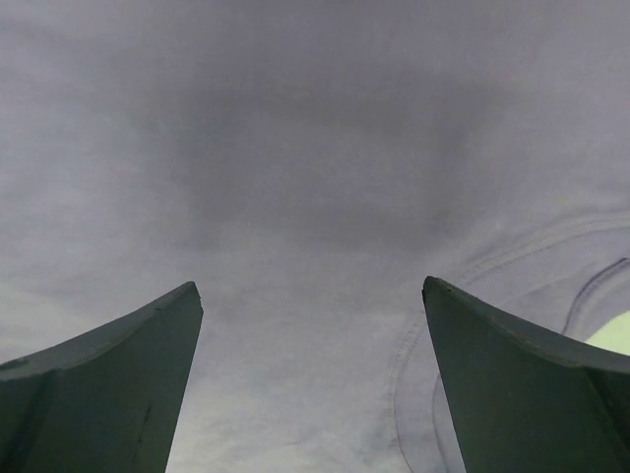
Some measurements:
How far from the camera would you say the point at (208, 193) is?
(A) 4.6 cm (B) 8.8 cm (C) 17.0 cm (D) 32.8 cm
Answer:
(C) 17.0 cm
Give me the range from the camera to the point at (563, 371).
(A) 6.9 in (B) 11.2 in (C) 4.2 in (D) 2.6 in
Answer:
(D) 2.6 in
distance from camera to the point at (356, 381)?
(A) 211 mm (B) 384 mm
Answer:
(A) 211 mm
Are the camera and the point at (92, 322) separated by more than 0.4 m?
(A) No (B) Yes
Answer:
(A) No
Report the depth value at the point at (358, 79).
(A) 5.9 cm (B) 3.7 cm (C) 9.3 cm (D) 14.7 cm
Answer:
(D) 14.7 cm
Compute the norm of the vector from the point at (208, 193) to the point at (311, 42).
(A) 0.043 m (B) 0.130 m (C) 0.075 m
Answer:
(C) 0.075 m
